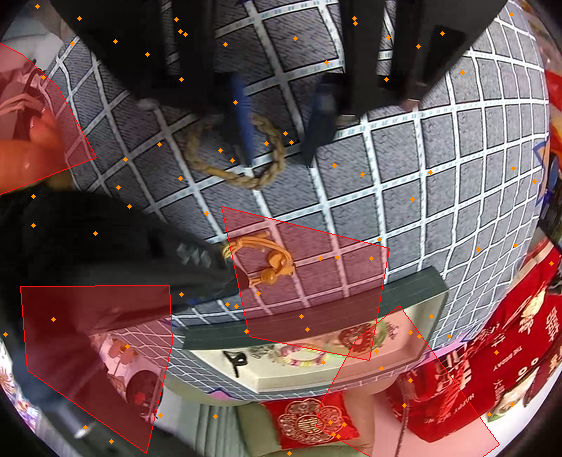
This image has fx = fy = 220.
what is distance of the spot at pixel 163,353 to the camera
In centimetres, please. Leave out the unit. 30.0
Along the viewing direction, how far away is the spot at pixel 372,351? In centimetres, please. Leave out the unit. 26.3
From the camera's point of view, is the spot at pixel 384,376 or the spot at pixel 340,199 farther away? spot at pixel 384,376
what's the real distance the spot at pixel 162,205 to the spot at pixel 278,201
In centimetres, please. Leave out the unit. 8.7
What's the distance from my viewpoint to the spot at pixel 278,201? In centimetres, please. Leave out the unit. 14.4
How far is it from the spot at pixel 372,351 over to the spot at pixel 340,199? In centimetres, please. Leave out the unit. 27.0
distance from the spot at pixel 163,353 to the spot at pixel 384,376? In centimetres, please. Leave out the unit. 48.5
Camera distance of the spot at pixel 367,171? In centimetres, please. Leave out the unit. 13.2
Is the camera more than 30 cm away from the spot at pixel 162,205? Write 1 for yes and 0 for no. 0
